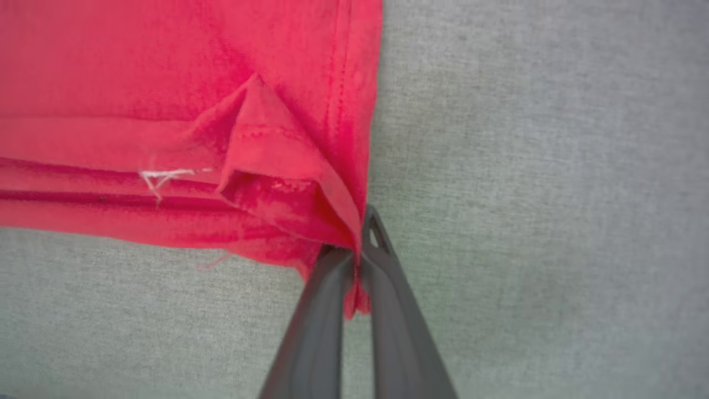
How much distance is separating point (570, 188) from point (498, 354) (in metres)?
0.085

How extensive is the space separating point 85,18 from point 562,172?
8.69 inches

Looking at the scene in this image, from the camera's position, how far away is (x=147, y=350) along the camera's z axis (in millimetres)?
132

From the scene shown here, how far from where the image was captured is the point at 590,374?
129mm

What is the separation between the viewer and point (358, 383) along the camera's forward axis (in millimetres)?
131

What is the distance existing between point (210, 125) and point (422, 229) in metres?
0.101

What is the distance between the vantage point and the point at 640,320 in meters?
0.125

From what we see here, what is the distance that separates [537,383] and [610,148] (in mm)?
118

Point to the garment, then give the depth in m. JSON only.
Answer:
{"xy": [167, 83], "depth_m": 0.115}

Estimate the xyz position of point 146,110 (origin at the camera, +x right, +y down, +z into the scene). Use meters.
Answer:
(-0.091, -0.039, 0.117)

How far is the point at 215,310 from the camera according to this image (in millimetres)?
126

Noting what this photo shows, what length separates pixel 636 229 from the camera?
120mm

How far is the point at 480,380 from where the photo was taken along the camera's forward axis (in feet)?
0.426

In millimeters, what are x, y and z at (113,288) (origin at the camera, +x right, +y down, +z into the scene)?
(-115, 44, 126)

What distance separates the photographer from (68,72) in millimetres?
115
